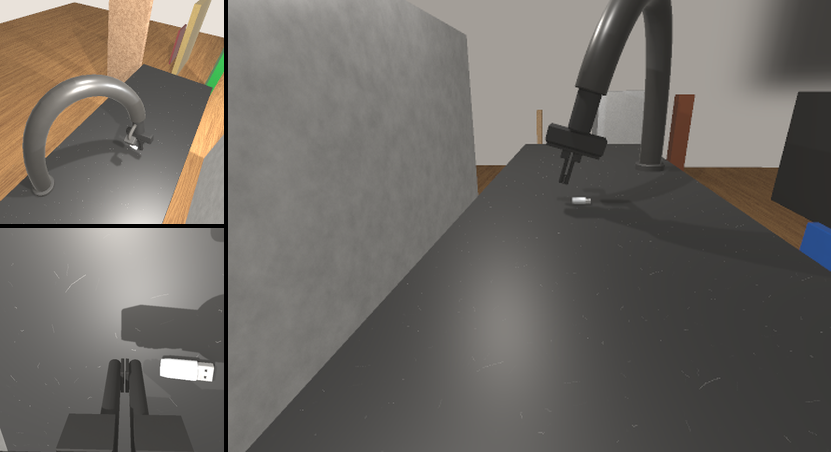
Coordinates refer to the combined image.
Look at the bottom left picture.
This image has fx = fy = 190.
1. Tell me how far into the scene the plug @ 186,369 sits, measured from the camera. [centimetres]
Approx. 14.8cm.
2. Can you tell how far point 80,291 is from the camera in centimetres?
Approx. 16.8cm.
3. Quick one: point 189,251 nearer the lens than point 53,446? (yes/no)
Yes.
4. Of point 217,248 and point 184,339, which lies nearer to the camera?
Point 217,248.
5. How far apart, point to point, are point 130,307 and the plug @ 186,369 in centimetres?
Approx. 6.8cm.
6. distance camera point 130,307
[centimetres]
Approx. 15.8cm.
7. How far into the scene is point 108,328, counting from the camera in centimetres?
Approx. 17.2cm.
